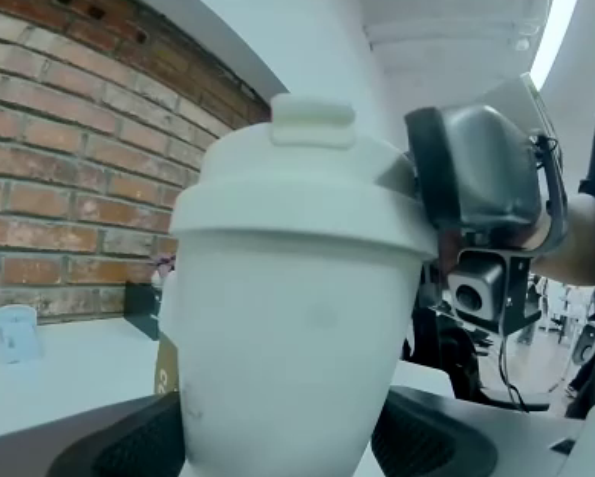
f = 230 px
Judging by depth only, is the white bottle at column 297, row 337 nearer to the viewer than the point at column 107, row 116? yep
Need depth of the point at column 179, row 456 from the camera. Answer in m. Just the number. 0.051
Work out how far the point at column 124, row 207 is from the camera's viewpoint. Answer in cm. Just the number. 39.1
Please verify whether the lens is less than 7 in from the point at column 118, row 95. nope
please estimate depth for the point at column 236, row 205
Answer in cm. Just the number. 4.5
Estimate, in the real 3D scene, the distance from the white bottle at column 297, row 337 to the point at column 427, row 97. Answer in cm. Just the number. 308.8
